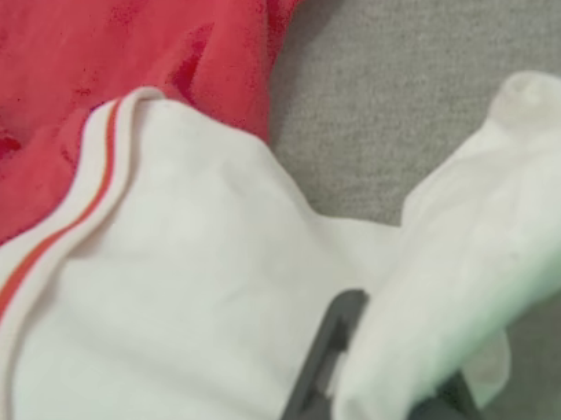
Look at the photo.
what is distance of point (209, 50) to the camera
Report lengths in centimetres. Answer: 19 centimetres.
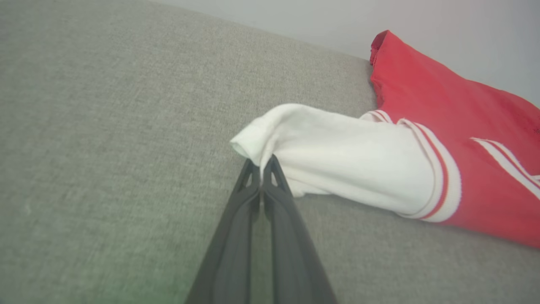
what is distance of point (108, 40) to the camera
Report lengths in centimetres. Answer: 18 centimetres.
